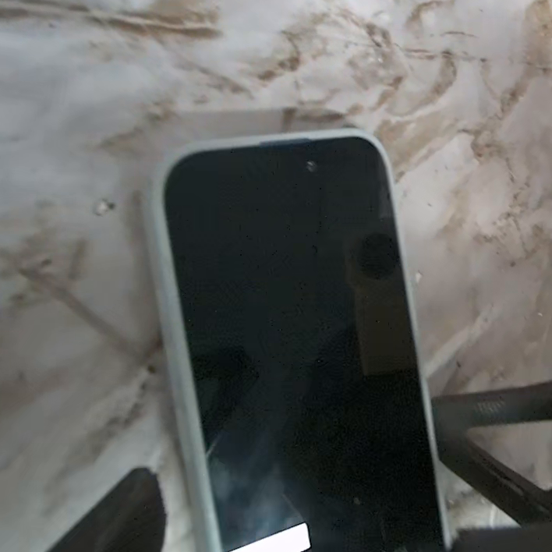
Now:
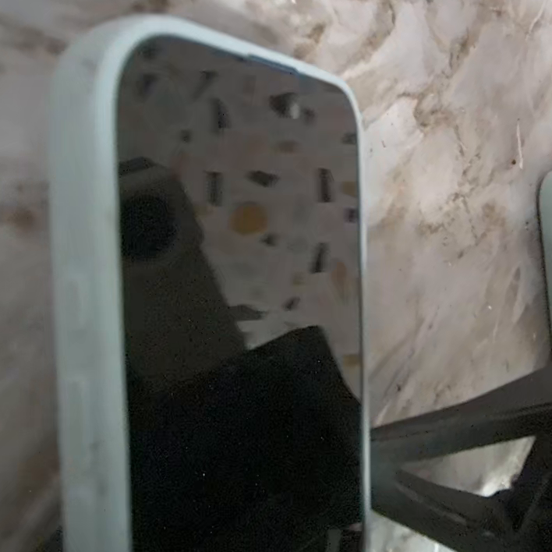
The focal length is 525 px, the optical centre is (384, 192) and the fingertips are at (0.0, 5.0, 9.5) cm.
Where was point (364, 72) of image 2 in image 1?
[431, 112]
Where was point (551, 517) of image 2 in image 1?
out of view
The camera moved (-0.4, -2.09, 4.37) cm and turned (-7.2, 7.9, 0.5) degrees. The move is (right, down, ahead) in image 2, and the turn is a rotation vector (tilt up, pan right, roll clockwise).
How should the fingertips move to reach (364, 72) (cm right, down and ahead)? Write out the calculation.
Match in image 1: (431, 112)
Lens distortion: small
With the camera's turn undone = (431, 112) rotated by (7.2, -7.9, -0.5) degrees = (358, 43)
Shift in y = 43 - 72 = -29 px
Pixels from centre = 43 - 192 = -149 px
Depth = (focal length * move down - pixels from centre * move ahead) / shift = (525 * (-2.09) - (-149) * 4.37) / (-29) = (-1097.25 - (-651.13)) / (-29) = -446.12 / (-29) = 15.4 cm
Right of the camera ~ -0.6 cm
Down from the camera ~ -3.3 cm
Offset = (right, down, depth) - fingertips = (-0.6, -3.3, 15.4) - (0.0, 5.0, 9.5) = (-0.6, -8.3, 5.9) cm
Is that point where the fingertips would close? no
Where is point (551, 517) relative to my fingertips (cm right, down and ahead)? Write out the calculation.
Match in image 1: out of view, so can't triangulate
Depth ~ 15.4 cm
Right of the camera ~ 4.9 cm
Down from the camera ~ 8.9 cm
Offset = (right, down, depth) - fingertips = (4.9, 8.9, 15.4) - (0.0, 5.0, 9.5) = (4.9, 3.9, 5.9) cm
Is that point where the fingertips would close? no
